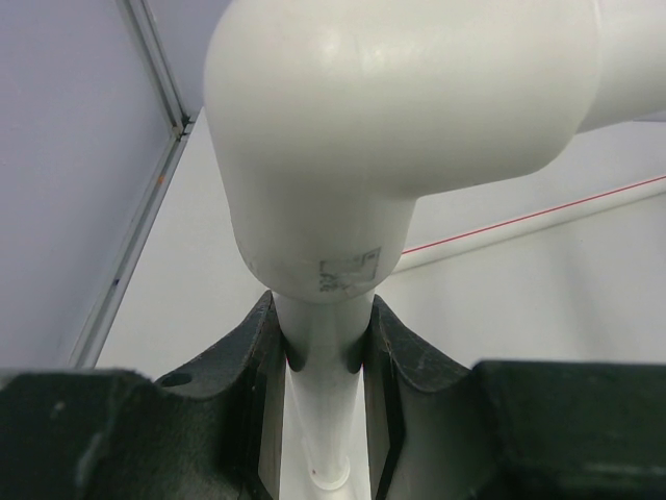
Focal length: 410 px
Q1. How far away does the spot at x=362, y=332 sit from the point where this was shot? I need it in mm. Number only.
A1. 119

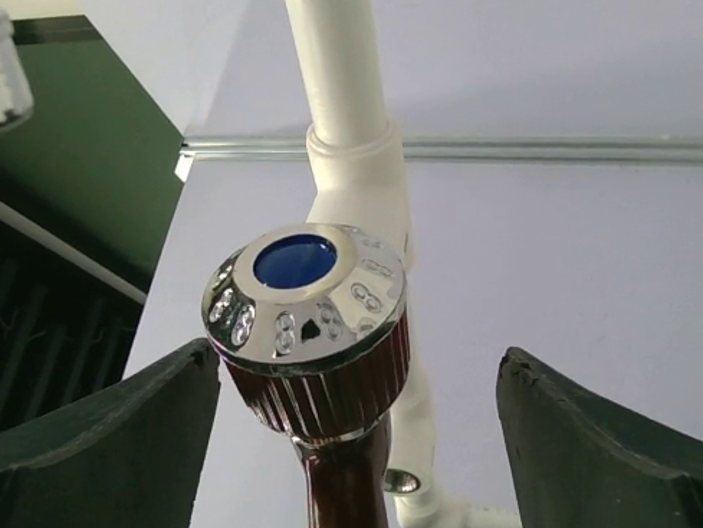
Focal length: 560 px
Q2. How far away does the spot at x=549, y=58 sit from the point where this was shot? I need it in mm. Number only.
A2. 690

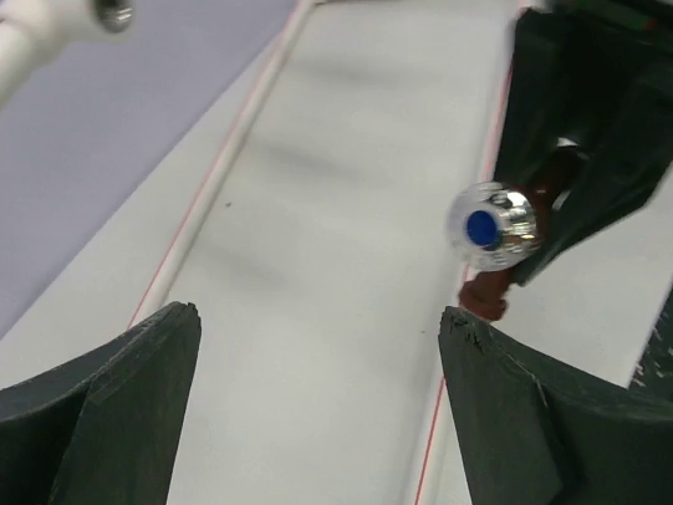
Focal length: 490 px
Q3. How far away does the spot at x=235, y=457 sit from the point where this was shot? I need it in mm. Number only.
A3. 490

